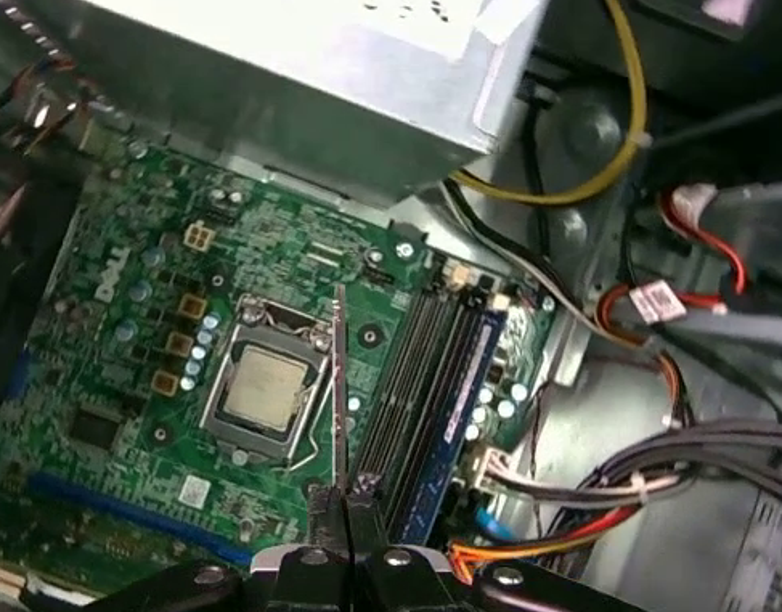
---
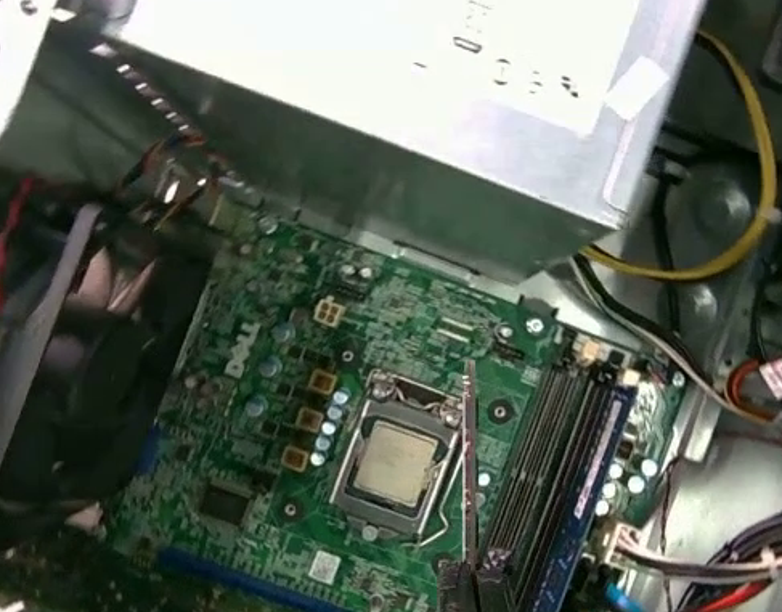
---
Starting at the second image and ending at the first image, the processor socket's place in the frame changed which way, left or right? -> left
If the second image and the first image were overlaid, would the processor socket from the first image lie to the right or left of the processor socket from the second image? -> left
